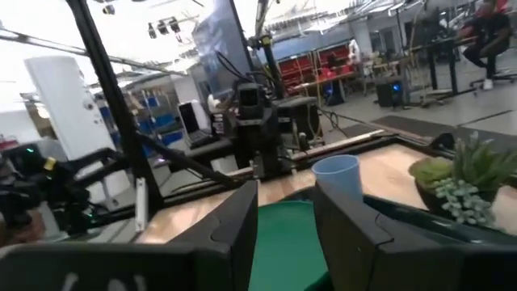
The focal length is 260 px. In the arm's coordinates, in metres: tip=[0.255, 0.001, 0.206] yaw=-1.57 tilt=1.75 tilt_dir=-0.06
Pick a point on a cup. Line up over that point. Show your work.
Cup: pixel (337, 175)
Spot straight below the gripper: below the image
Error right in the image ≈ 0.085 m
Error up in the image ≈ 0.289 m
Image right, in the arm's axes = (cos(yaw), sin(yaw)) = (cos(-1.57), sin(-1.57)) = (0.001, -1.000)
Image up, in the arm's axes = (-sin(yaw), cos(yaw)) = (1.000, 0.001)
Move = error right × image right + error up × image up = 0.085 × (0.001, -1.000) + 0.289 × (1.000, 0.001) = (0.289, -0.085) m
Target = tip + move = (0.255, 0.001) + (0.289, -0.085) = (0.544, -0.084) m
Distance to move = √(0.289² + (-0.085)²) = 0.301 m
Lined up before moving (within 0.02 m)? 0.301 ≥ 0.02, so no
